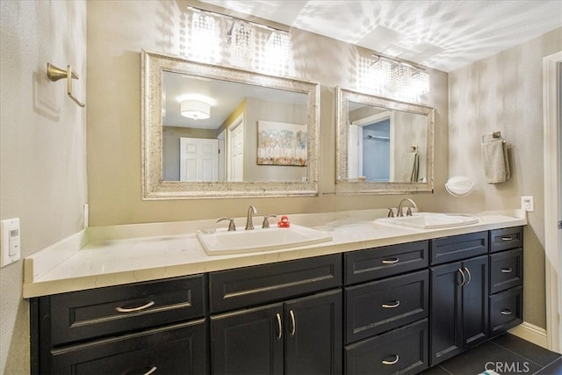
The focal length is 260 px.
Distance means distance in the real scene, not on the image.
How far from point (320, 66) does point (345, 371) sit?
1977 millimetres

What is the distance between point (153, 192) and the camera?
1472mm

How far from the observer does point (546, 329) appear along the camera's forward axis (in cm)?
191

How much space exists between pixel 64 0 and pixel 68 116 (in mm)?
473

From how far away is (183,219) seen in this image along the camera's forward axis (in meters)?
1.55

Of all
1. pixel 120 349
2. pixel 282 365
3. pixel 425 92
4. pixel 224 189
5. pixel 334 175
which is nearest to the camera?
pixel 120 349

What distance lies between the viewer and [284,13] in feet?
5.66

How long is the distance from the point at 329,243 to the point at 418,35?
1.85m

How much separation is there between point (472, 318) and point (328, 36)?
2.28 meters

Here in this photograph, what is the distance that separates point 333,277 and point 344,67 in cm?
166

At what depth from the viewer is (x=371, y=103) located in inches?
86.4

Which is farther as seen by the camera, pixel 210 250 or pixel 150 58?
pixel 150 58

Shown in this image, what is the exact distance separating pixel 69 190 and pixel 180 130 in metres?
0.64

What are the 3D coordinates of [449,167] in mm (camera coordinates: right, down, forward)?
(1720, -207, 2615)

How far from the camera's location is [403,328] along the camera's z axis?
4.74 feet

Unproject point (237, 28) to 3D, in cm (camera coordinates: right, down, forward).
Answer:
(-28, -103, 165)

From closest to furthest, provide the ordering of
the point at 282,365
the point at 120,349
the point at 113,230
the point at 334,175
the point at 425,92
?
the point at 120,349, the point at 282,365, the point at 113,230, the point at 334,175, the point at 425,92

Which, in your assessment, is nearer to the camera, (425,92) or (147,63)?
(147,63)

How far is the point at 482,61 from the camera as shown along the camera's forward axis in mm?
2340

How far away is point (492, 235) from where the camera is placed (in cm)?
186

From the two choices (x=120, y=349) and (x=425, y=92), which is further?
(x=425, y=92)

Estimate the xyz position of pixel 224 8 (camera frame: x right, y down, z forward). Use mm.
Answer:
(-366, -1157, 1652)

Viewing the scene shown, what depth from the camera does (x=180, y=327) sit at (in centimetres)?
95
